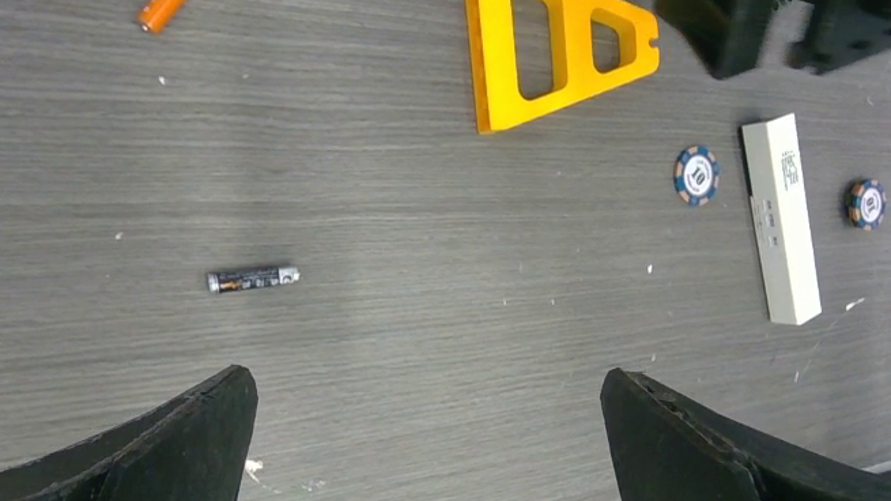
Input: Work out which of the yellow triangle at column 495, row 98 and the small orange stick at column 163, row 14 is closer to the camera.
Output: Looks like the small orange stick.
Input: Please determine how far apart the yellow triangle at column 495, row 98 and the white block at column 769, row 136 are.
Output: About 21.1 cm, straight-line.
Input: In this picture, how far from the camera is the white block at column 769, row 136?
Output: The camera is 40.0 cm from the white block at column 769, row 136.
Input: Sanity check: how long is the white block at column 769, row 136 really?
Output: 14.9 cm or so.
